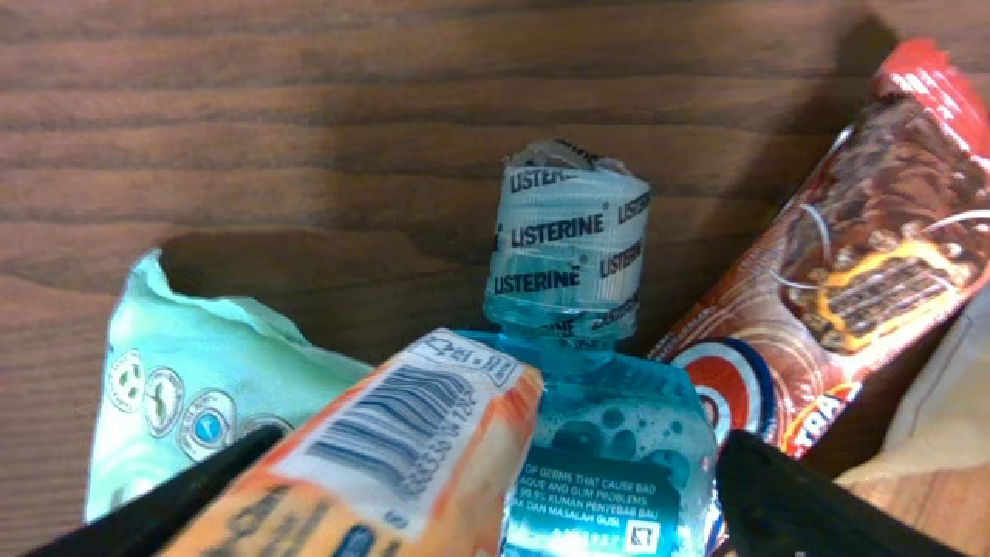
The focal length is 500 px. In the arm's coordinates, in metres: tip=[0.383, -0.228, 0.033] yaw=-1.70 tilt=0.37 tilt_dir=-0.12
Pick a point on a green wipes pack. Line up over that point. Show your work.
Green wipes pack: pixel (214, 370)
Spot straight below the gripper: (494, 389)
Offset right in the image ≈ -0.057 m
Offset up in the image ≈ 0.013 m
Image right, in the arm's axes = (cos(yaw), sin(yaw)) = (cos(-1.70), sin(-1.70)) = (-0.129, -0.992)
Image up, in the arm's axes = (-sin(yaw), cos(yaw)) = (0.992, -0.129)
Move = offset right · image right + offset up · image up = -0.057 · (-0.129, -0.992) + 0.013 · (0.992, -0.129) = (0.020, 0.055) m
Goal = tip + move = (0.383, -0.228) + (0.020, 0.055) = (0.403, -0.173) m
Distance to move = √(0.020² + 0.055²) = 0.059 m
Lined up to begin with (within 0.02 m)? 0.059 ≥ 0.02, so no
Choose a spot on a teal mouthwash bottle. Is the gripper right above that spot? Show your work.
Teal mouthwash bottle: pixel (613, 486)
Spot straight below the gripper: (494, 389)
Offset right in the image ≈ 0.023 m
Offset up in the image ≈ -0.003 m
Image right, in the arm's axes = (cos(yaw), sin(yaw)) = (cos(-1.70), sin(-1.70)) = (-0.129, -0.992)
Image up, in the arm's axes = (-sin(yaw), cos(yaw)) = (0.992, -0.129)
Move = offset right · image right + offset up · image up = 0.023 · (-0.129, -0.992) + (-0.003) · (0.992, -0.129) = (-0.006, -0.022) m
Goal = tip + move = (0.383, -0.228) + (-0.006, -0.022) = (0.377, -0.250) m
Distance to move = √((-0.006)² + (-0.022)²) = 0.023 m
Lined up (within 0.02 m)? 0.023 ≥ 0.02, so no
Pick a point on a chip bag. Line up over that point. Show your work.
Chip bag: pixel (382, 481)
Spot straight below the gripper: (494, 389)
Offset right in the image ≈ -0.012 m
Offset up in the image ≈ 0.013 m (as if seen from straight overhead; perspective puts the point's pixel below the landing spot)
Image right, in the arm's axes = (cos(yaw), sin(yaw)) = (cos(-1.70), sin(-1.70)) = (-0.129, -0.992)
Image up, in the arm's axes = (-sin(yaw), cos(yaw)) = (0.992, -0.129)
Move = offset right · image right + offset up · image up = -0.012 · (-0.129, -0.992) + 0.013 · (0.992, -0.129) = (0.014, 0.010) m
Goal = tip + move = (0.383, -0.228) + (0.014, 0.010) = (0.397, -0.218) m
Distance to move = √(0.014² + 0.010²) = 0.017 m
Lined up to begin with (within 0.02 m)? 0.017 < 0.02, so yes
